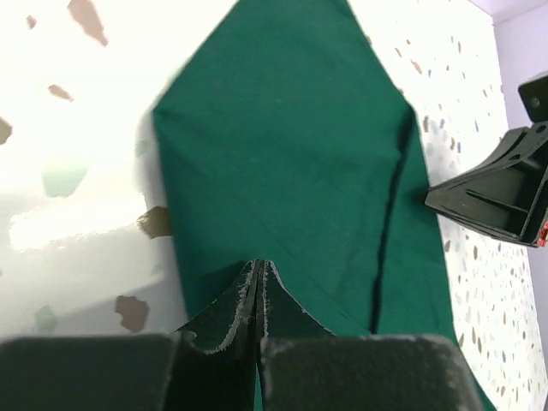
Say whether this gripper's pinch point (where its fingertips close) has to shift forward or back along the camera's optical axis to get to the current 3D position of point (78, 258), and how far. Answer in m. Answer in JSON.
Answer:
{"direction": "back", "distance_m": 0.025}

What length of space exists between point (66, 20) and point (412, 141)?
26.4cm

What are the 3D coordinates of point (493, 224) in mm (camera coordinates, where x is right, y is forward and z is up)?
(177, 274, -14)

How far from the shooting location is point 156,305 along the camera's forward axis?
142mm

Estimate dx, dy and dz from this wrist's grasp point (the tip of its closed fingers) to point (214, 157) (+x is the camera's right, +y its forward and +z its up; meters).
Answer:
(-0.024, 0.015, 0.049)

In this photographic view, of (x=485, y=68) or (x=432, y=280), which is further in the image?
(x=485, y=68)

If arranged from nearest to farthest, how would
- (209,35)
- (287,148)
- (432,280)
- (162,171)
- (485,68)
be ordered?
(162,171), (209,35), (287,148), (432,280), (485,68)

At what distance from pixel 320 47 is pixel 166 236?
0.557 ft

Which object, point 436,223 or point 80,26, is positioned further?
point 436,223

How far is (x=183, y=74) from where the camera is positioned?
15.7cm

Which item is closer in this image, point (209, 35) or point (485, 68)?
point (209, 35)

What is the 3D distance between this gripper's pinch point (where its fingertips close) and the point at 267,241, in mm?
35

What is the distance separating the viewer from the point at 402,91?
0.317 metres

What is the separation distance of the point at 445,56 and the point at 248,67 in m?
0.333

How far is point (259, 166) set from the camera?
0.183m

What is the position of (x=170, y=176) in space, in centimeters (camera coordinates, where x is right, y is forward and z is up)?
(-4.8, 14.8, 1.4)

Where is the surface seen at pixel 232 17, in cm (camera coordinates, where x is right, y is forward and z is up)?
(-2.6, 18.0, 10.4)

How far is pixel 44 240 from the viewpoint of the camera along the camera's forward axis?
0.117m

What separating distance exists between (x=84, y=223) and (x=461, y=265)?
0.393 metres

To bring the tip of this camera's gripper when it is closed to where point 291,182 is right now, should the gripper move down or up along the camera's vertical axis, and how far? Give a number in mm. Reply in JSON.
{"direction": "up", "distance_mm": 40}

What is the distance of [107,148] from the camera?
0.437ft

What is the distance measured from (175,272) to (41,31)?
0.106m

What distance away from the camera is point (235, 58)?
0.178 metres

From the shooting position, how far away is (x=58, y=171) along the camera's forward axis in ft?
0.397

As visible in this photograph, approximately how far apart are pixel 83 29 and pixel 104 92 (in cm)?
2.5

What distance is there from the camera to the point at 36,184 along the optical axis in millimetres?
116

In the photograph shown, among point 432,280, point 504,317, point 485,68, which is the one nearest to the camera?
point 432,280
